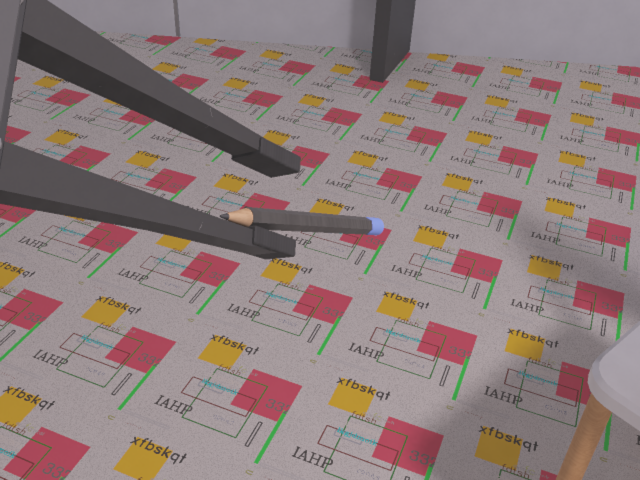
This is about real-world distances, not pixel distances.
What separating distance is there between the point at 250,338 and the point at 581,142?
1.291 metres

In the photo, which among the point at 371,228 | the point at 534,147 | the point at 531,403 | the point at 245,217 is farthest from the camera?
the point at 534,147

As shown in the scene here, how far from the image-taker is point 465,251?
171.3 centimetres

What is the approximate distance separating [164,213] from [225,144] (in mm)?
41

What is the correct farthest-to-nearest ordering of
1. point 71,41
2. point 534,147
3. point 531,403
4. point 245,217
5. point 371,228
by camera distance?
point 534,147, point 531,403, point 371,228, point 245,217, point 71,41

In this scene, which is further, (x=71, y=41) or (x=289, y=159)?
(x=289, y=159)

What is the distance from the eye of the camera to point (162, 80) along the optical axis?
0.192 m

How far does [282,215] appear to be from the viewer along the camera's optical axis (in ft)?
0.768

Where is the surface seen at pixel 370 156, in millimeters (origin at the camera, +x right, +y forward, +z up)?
(146, 2053, 242)

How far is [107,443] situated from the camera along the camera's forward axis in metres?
1.234

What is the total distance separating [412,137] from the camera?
215.4 centimetres

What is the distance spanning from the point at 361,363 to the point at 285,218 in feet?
3.948

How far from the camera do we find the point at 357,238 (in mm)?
1736

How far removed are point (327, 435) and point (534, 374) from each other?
44.2 cm

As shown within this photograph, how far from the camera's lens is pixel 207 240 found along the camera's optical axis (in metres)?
0.209

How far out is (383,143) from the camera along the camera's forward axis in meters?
2.117

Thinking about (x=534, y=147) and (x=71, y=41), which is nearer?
(x=71, y=41)

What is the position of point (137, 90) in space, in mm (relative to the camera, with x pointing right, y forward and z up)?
(-47, 184, 39)

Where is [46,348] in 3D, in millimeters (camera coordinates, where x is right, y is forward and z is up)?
(-543, 1405, -215)

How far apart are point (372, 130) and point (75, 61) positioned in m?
2.042

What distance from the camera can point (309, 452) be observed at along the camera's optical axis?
1236 millimetres

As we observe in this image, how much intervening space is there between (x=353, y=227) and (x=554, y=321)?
136.4cm

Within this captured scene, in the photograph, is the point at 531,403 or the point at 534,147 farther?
the point at 534,147
